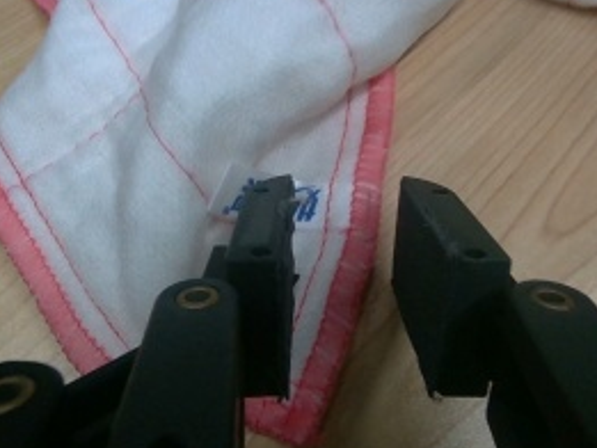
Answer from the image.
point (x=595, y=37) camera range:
14.0 cm
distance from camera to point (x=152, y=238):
10.0 cm
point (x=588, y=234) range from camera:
11.6 cm
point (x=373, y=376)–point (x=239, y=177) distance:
5.1 cm
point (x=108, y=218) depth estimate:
11.4 cm
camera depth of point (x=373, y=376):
10.5 cm
